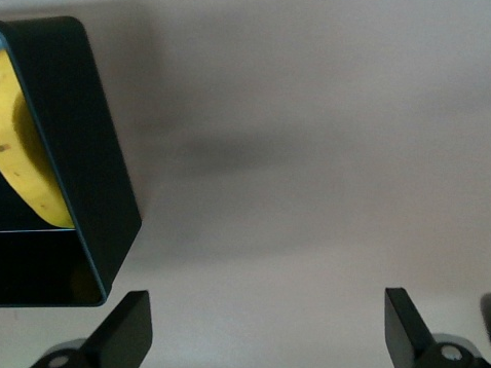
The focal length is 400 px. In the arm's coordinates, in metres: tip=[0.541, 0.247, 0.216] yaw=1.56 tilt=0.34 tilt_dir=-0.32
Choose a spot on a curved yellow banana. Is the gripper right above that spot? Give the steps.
Curved yellow banana: at (7, 129)
Going straight down, the gripper lands at: (304, 116)
Gap right in the image: about -0.212 m
Gap up in the image: about 0.017 m (measured parallel to the ground, though from here the point appears below the landing spot)
Image right, in the arm's axes = (cos(yaw), sin(yaw)) = (cos(1.56), sin(1.56)) = (0.011, 1.000)
Image up, in the arm's axes = (-sin(yaw), cos(yaw)) = (-1.000, 0.011)
Move = gap right * image right + gap up * image up = -0.212 * (0.011, 1.000) + 0.017 * (-1.000, 0.011) = (-0.019, -0.212) m
Goal = tip + move = (0.541, 0.247) + (-0.019, -0.212) = (0.522, 0.035) m
Distance to move = sqrt((-0.019)^2 + (-0.212)^2) = 0.213 m
Lined up (within 0.02 m)? 0.213 >= 0.02, so no
